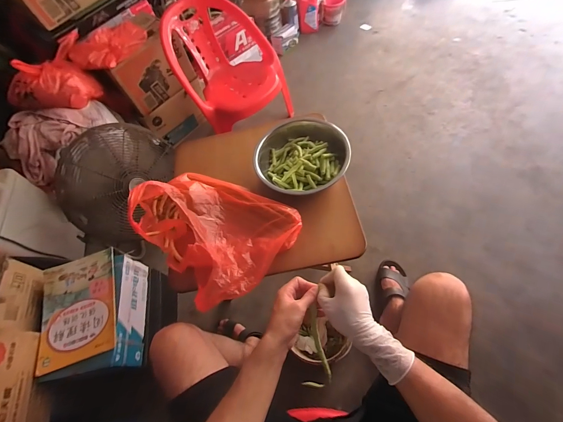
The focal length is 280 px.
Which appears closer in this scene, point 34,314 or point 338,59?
point 34,314

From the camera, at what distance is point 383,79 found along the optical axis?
1.640 m

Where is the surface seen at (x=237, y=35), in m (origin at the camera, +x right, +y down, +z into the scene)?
(-0.241, -0.963, 1.531)

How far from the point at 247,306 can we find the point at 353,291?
710 mm

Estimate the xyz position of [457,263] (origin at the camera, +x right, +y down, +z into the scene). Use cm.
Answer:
(68.6, 20.7, 108.7)

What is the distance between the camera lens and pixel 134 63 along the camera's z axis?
120.7 cm

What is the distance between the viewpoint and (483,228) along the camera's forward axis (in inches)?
42.01

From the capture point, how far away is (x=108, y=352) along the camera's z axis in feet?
2.451

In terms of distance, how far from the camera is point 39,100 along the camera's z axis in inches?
41.72

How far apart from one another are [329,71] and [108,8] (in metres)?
1.200

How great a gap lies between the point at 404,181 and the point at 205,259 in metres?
0.979

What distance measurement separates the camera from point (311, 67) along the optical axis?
181.1 centimetres

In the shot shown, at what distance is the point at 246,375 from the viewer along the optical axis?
0.446 metres

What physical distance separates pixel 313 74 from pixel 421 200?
3.543ft

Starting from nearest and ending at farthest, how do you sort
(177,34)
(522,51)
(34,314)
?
(34,314) → (177,34) → (522,51)

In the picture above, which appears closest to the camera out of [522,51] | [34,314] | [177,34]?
[34,314]

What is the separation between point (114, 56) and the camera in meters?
1.139

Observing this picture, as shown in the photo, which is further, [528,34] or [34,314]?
[528,34]

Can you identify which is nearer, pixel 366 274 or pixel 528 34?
pixel 366 274

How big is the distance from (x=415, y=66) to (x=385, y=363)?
5.889 feet

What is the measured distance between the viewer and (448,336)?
0.490 metres

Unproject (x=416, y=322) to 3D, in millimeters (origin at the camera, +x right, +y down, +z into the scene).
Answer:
(254, 210, 524)

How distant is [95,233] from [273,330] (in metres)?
1.052
